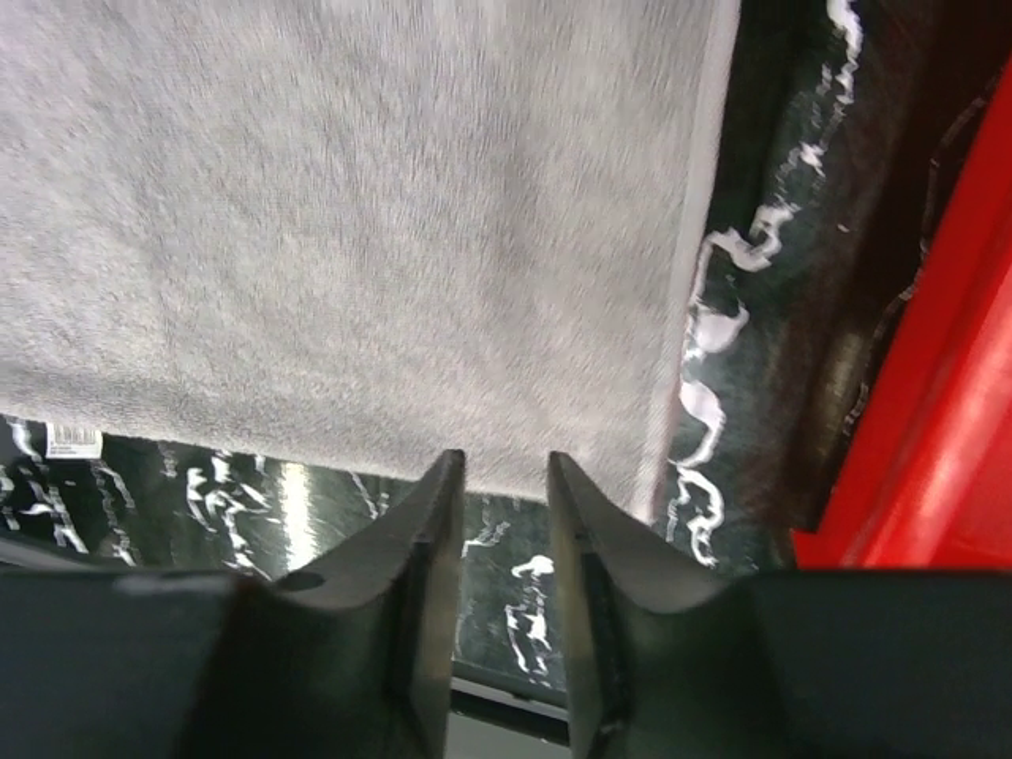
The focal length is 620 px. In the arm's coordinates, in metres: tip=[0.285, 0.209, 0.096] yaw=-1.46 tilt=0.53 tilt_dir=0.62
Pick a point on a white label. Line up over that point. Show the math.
White label: at (65, 441)
Where the gripper would land: (560, 369)
Offset right in the picture ≈ -0.265 m
Offset up in the picture ≈ -0.074 m
Picture right, in the arm's axes = (cos(yaw), sin(yaw)) = (cos(-1.46), sin(-1.46)) = (0.111, -0.994)
Picture up, in the arm's axes = (-sin(yaw), cos(yaw)) = (0.994, 0.111)
Move = offset right · picture right + offset up · picture up = -0.265 · (0.111, -0.994) + (-0.074) · (0.994, 0.111) = (-0.103, 0.255) m
Target = tip + move = (0.285, 0.209) + (-0.103, 0.255) = (0.182, 0.464) m
Length of the move = √((-0.103)² + 0.255²) = 0.275 m
Lined up to begin with (within 0.02 m)? 0.275 ≥ 0.02, so no
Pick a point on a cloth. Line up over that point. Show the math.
Cloth: at (359, 236)
Where the gripper would land: (560, 369)
Offset right in the picture ≈ -0.067 m
Offset up in the picture ≈ 0.042 m
Picture right, in the arm's axes = (cos(yaw), sin(yaw)) = (cos(-1.46), sin(-1.46)) = (0.111, -0.994)
Picture up, in the arm's axes = (-sin(yaw), cos(yaw)) = (0.994, 0.111)
Move = offset right · picture right + offset up · picture up = -0.067 · (0.111, -0.994) + 0.042 · (0.994, 0.111) = (0.034, 0.071) m
Target = tip + move = (0.285, 0.209) + (0.034, 0.071) = (0.319, 0.280) m
Length of the move = √(0.034² + 0.071²) = 0.079 m
Lined up to begin with (within 0.02 m)? 0.079 ≥ 0.02, so no
